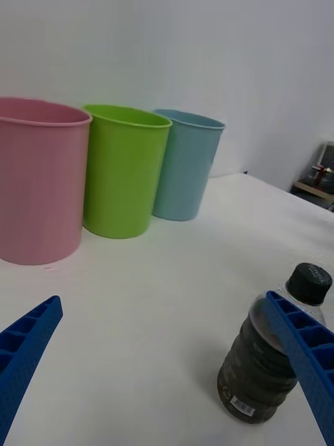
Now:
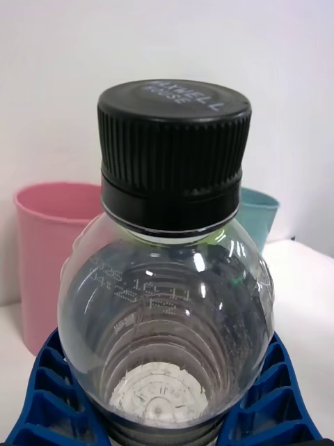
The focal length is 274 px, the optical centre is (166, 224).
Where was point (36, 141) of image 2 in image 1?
out of view
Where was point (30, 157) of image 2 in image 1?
out of view
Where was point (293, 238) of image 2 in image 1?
[245, 172]
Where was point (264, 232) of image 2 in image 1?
[210, 152]
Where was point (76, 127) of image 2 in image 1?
[20, 36]
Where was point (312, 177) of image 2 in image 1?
[262, 111]
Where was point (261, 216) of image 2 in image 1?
[207, 136]
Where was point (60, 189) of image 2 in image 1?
[10, 103]
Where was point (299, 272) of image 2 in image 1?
[247, 198]
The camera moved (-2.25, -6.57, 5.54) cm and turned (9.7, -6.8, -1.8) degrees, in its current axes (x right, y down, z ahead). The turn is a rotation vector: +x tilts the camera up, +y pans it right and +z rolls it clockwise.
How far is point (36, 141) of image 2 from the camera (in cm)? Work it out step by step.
In image 1: out of view, so can't triangulate
Depth ≈ 39.6 cm
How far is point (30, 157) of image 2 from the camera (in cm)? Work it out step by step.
In image 1: out of view, so can't triangulate
Depth ≈ 40.0 cm
